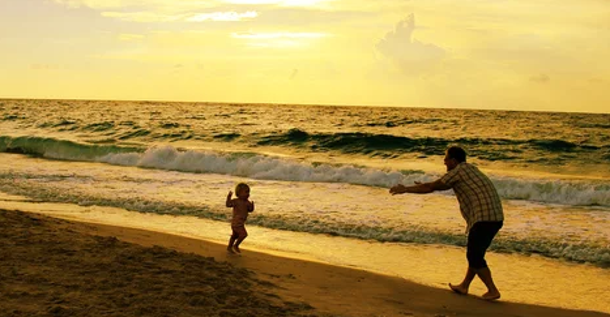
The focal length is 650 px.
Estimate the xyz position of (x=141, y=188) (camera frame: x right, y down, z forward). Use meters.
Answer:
(-4.00, 0.74, 15.81)

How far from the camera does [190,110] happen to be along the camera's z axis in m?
75.4

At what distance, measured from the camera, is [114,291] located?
5826mm

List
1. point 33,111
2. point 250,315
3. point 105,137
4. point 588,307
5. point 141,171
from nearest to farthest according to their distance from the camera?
point 250,315 < point 588,307 < point 141,171 < point 105,137 < point 33,111

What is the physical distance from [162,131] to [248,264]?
28.7 m

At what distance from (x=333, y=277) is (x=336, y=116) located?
2146 inches

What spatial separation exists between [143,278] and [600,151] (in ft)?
84.3

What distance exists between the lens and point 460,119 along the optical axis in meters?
58.2

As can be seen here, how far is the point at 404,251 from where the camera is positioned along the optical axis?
966 centimetres

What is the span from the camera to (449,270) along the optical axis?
8535 millimetres

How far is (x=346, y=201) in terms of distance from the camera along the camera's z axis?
14252 mm

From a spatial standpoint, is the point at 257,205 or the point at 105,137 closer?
the point at 257,205

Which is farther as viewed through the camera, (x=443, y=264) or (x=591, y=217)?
(x=591, y=217)

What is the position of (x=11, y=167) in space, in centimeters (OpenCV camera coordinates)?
(-917, 29, 1992)

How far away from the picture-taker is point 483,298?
7106mm

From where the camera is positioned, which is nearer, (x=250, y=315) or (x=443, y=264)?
(x=250, y=315)

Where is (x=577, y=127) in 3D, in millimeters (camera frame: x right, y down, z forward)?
(18539, -2142, 45251)

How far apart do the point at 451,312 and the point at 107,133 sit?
101 feet

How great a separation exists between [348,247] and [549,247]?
3.00 meters

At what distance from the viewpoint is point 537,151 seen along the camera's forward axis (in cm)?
2733

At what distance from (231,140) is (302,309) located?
2631cm

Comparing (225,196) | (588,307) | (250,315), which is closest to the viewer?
(250,315)

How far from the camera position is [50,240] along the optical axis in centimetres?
774
